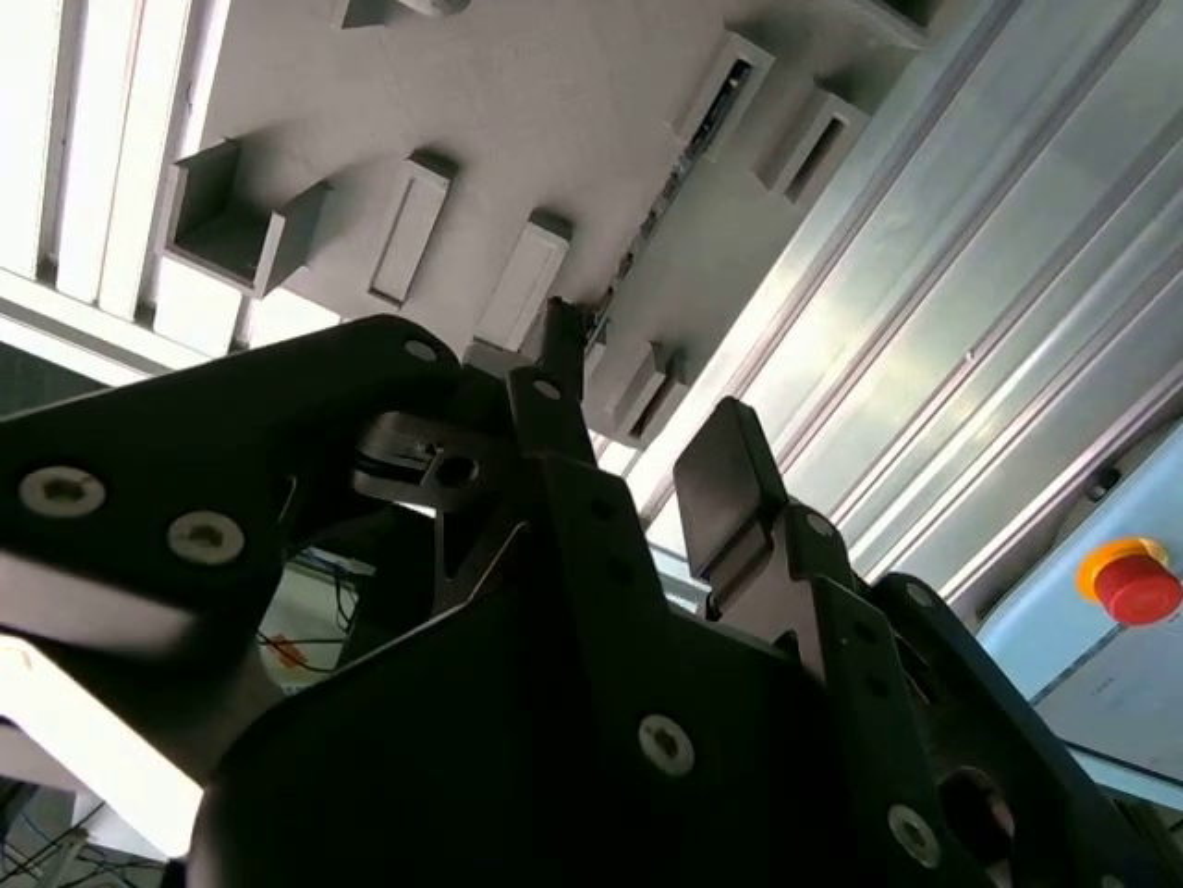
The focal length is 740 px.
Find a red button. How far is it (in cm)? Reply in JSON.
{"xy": [1139, 592], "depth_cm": 29.6}
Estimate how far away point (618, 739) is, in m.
0.065
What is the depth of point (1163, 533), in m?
0.302
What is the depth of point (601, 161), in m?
0.262
